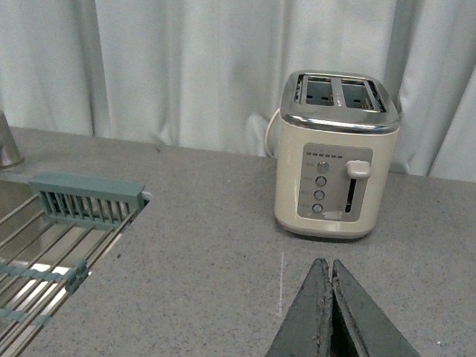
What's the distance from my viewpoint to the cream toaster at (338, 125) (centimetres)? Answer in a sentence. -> From where the picture was taken, the cream toaster at (338, 125) is about 42.0 centimetres away.
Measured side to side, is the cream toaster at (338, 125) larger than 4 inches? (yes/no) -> yes
